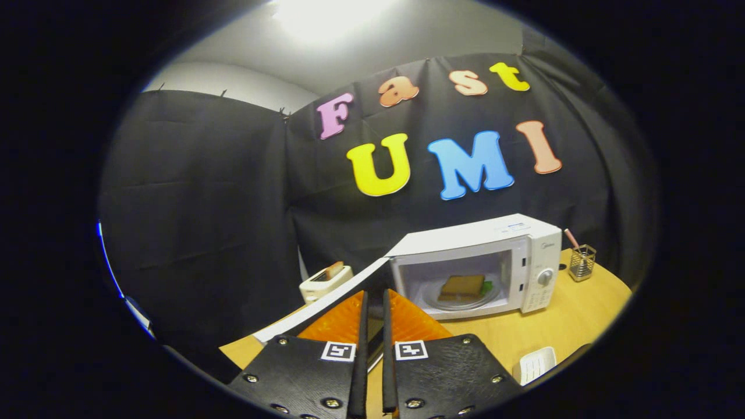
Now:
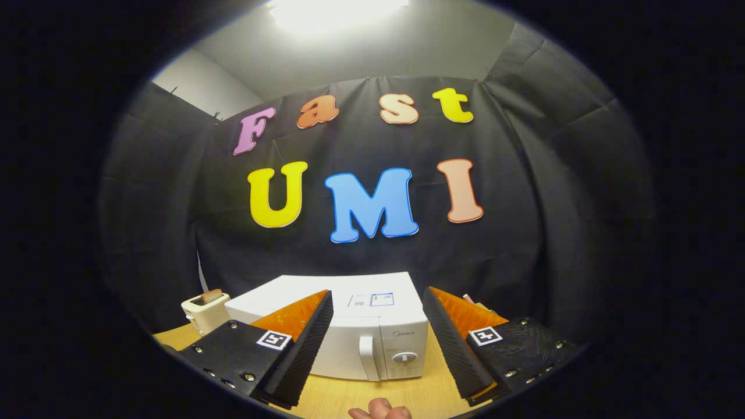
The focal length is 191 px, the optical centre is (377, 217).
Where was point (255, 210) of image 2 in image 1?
[361, 183]
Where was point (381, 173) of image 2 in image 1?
[474, 136]
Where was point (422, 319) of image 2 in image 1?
[559, 231]
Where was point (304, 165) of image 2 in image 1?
[404, 136]
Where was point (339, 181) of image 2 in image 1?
[441, 145]
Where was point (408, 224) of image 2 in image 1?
[505, 177]
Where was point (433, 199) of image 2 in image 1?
[519, 155]
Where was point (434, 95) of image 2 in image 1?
[491, 69]
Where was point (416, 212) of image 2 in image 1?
[509, 166]
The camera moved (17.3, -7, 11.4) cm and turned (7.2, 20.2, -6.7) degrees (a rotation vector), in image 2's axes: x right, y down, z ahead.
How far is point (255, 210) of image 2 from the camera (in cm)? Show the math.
Same point in image 1: (361, 183)
Lens distortion: too large to triangulate
Depth by eye: about 71.5 cm
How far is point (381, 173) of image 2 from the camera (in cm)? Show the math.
Same point in image 1: (474, 136)
Lens distortion: too large to triangulate
Depth by eye: about 69.6 cm
